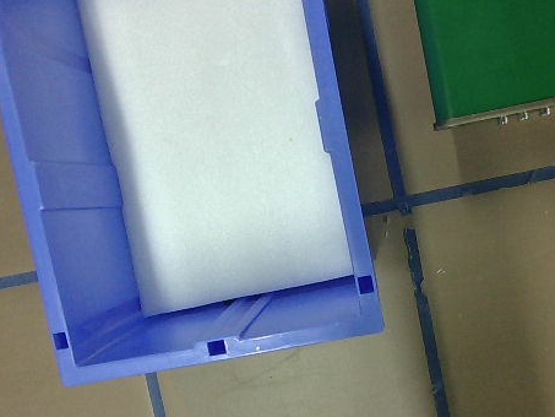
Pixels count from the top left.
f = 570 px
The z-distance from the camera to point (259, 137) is 0.434 meters.
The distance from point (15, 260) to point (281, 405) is 0.260 meters.
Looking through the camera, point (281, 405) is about 0.474 meters away.
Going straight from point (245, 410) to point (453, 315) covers 0.193 meters.
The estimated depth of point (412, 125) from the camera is 0.447 meters.
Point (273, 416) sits 0.476 meters from the camera.
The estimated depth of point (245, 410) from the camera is 0.480 meters.
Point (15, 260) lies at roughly 0.507 meters from the camera.
